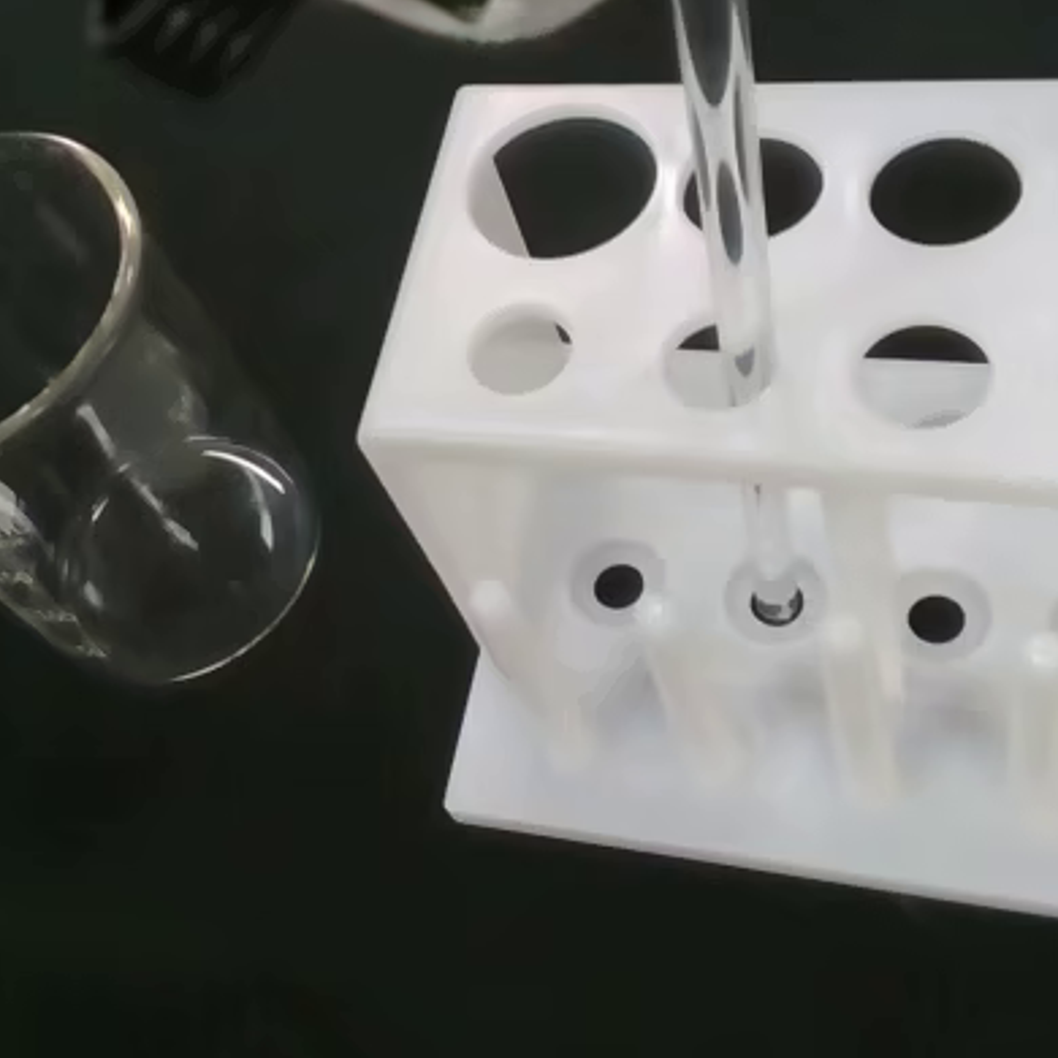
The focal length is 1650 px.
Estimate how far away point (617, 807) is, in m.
0.295
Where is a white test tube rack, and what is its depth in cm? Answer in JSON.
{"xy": [1048, 684], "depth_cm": 24.0}
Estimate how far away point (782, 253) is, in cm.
24.7
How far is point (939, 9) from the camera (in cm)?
37.9
